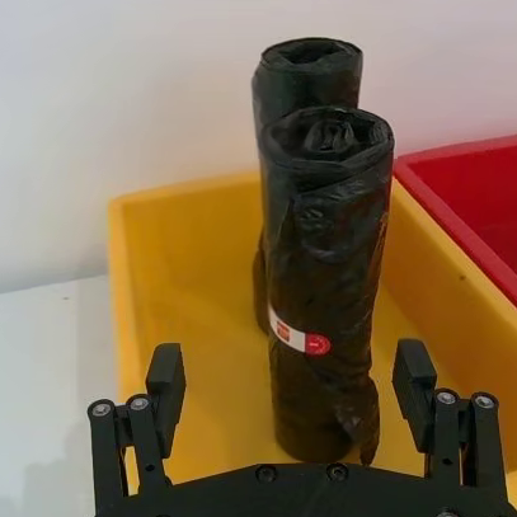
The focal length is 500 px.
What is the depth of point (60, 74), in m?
0.266
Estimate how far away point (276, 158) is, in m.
0.147
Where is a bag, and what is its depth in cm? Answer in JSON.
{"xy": [324, 155], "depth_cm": 15.0}
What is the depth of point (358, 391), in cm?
21.2
